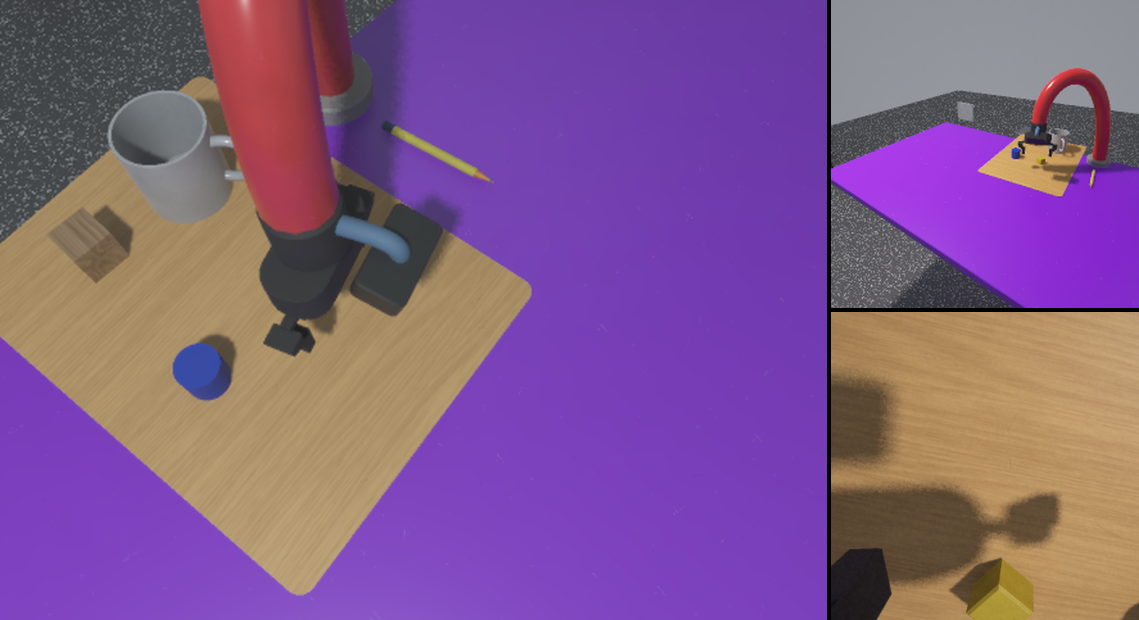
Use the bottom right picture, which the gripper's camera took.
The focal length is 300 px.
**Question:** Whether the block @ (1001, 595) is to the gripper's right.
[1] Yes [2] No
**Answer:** 2

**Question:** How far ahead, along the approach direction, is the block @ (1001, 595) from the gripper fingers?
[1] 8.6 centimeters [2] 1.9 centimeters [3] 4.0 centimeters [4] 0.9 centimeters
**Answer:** 3

